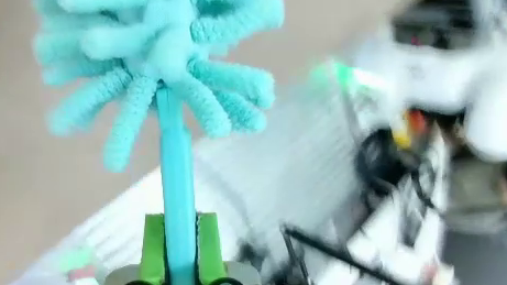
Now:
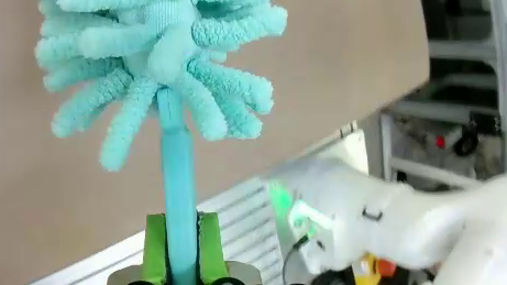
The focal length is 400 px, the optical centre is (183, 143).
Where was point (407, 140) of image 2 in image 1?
hidden
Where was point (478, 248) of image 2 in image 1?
[498, 89]
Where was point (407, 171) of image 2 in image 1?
hidden
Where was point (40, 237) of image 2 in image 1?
hidden
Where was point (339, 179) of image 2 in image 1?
[384, 55]
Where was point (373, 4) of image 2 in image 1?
out of view
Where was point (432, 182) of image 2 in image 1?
hidden
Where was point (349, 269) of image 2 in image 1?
[387, 133]
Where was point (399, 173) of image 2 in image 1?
hidden
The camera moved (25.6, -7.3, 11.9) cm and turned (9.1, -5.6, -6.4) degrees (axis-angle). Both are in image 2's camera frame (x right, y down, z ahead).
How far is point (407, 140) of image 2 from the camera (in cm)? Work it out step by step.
Match in image 1: hidden, so can't triangulate
Depth by eye ≈ 203.4 cm
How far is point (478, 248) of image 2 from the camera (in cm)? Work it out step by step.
Match in image 1: (498, 89)
Lens distortion: too large to triangulate
Depth by eye ≈ 37.9 cm
